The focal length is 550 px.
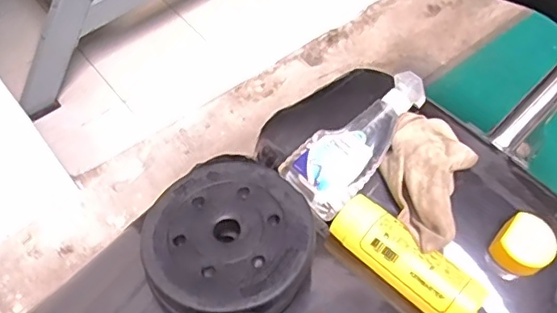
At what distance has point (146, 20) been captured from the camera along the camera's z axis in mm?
2284

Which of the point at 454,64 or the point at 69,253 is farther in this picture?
the point at 454,64

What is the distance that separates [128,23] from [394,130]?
1769mm

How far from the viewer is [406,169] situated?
0.669 m

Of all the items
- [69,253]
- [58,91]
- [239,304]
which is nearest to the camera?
[239,304]

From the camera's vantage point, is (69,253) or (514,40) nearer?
(69,253)

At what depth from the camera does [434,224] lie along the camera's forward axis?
2.043ft

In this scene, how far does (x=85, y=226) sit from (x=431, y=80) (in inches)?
42.31

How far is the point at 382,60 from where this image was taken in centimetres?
167.0

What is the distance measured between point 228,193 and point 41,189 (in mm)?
901

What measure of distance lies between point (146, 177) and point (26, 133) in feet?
1.114

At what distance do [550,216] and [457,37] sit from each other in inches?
41.44

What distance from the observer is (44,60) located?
1850 mm

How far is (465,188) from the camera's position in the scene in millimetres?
842

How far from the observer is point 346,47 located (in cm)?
171.8

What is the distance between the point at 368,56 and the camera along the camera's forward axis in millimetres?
1678

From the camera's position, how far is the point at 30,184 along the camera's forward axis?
52.86 inches

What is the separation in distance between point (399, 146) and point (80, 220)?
37.42 inches

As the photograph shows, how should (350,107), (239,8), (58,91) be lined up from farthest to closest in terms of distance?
(239,8) > (58,91) > (350,107)

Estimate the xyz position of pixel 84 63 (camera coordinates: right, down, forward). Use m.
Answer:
(-0.698, -0.335, 1.989)

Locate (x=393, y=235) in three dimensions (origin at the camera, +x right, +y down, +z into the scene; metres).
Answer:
(0.131, 0.090, 0.629)

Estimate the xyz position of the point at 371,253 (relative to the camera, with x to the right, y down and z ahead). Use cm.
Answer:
(10.7, 11.1, 63.2)

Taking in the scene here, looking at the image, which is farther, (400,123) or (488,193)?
(488,193)
